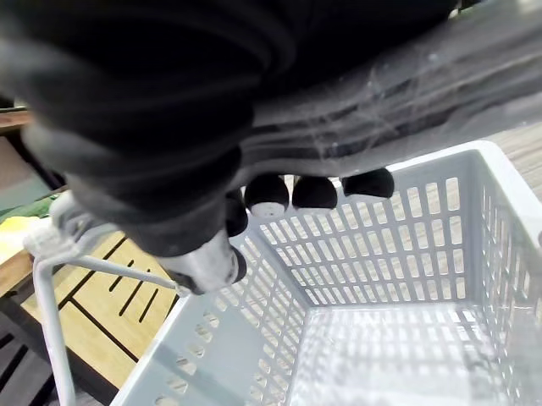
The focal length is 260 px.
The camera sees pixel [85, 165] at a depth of 2.0 in.
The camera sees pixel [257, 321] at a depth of 11.8 in.
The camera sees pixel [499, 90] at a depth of 2.4 in.
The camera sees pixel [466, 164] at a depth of 8.1 in.
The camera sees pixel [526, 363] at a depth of 5.8 in.
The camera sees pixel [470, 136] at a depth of 2.8 in.
